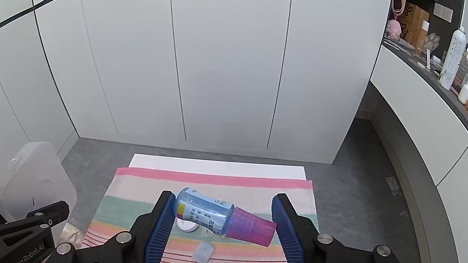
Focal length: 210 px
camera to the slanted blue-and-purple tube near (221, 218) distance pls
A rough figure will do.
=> ~11 centimetres
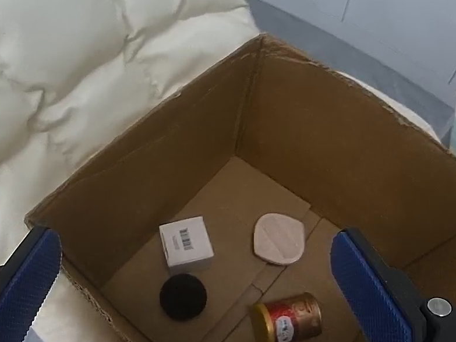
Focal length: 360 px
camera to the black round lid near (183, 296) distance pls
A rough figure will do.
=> ~38 centimetres
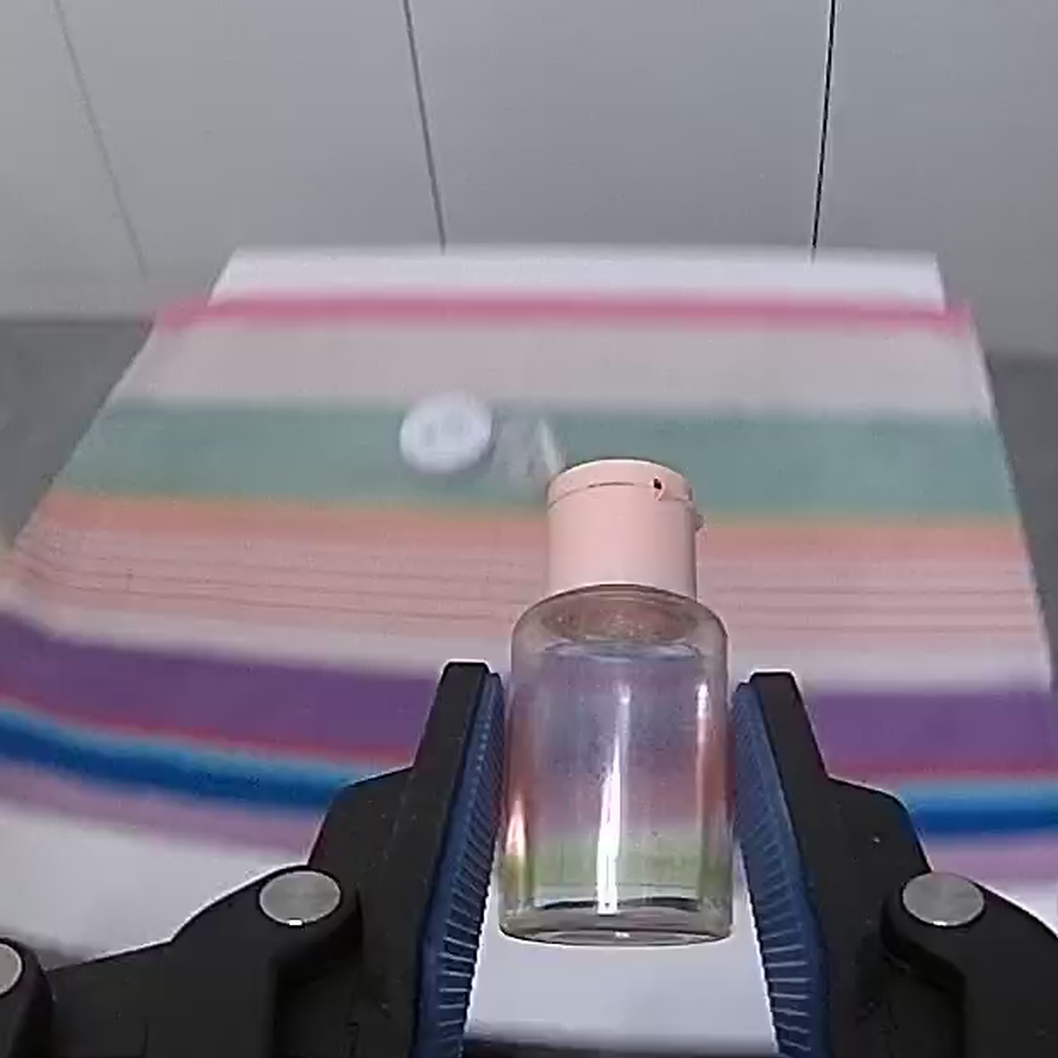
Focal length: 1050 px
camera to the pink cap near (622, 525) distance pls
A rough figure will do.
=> ~13 centimetres
